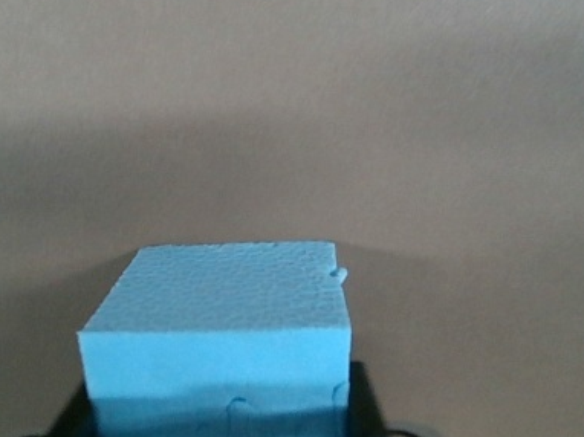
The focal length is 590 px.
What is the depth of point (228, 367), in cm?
12.8
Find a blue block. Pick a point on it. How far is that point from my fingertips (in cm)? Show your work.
Where the fingertips would meet: pixel (229, 390), depth: about 16.4 cm
Blue block: pixel (214, 349), depth: about 12.7 cm
Ahead = object depth - fingertip depth = 12.7 - 16.4 = -3.7 cm
Right of the fingertips: about -0.1 cm
Down from the fingertips: about -2.2 cm
Straight-line distance = sqrt(ahead^2 + right^2 + down^2) = sqrt((-3.7)^2 + (-0.1)^2 + (-2.2)^2) = 4.3 cm
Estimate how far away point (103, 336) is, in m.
0.127
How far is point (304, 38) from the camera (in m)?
0.167
